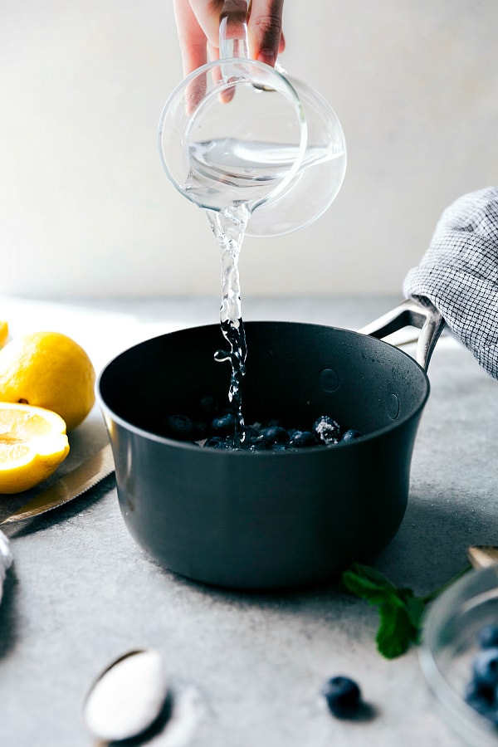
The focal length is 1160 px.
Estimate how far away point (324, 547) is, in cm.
62.7
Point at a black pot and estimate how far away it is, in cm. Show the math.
Pixel: (266, 487)
Endpoints: (117, 472), (416, 430)
Apparent span = sqrt((416 - 117)**2 + (472 - 430)**2) = 302 px
True span ~ 16.6 cm
Distance from the camera = focal length * true span / apparent span = 1160 * 16.6 / 302 = 63.8 cm
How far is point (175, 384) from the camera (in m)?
0.784
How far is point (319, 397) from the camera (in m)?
0.785
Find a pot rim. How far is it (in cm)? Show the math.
Pixel: (259, 454)
Endpoints: (97, 402), (428, 397)
Apparent span = sqrt((428 - 97)**2 + (402 - 397)**2) = 331 px
True span ~ 17.5 cm
Distance from the camera = focal length * true span / apparent span = 1160 * 17.5 / 331 = 61.3 cm
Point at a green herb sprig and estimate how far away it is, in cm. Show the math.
Pixel: (391, 607)
Endpoints: (351, 564), (419, 641)
Apparent span = sqrt((419 - 351)**2 + (641 - 564)**2) = 103 px
True span ~ 5.4 cm
Distance from the camera = focal length * true span / apparent span = 1160 * 5.4 / 103 = 60.8 cm
